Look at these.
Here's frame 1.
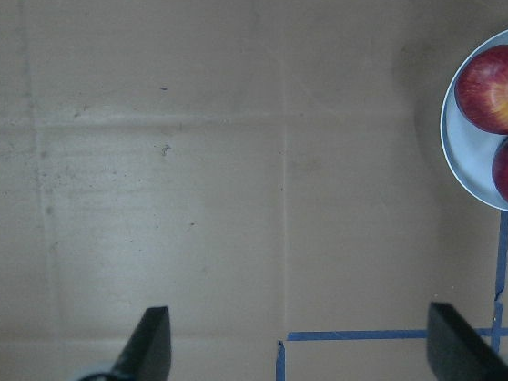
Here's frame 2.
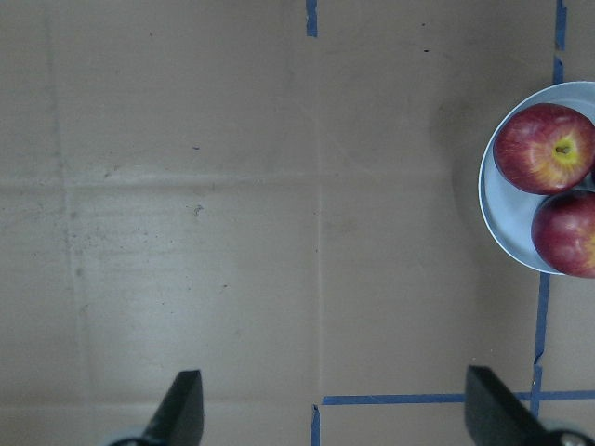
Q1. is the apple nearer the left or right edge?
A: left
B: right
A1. B

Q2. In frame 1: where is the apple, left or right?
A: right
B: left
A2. A

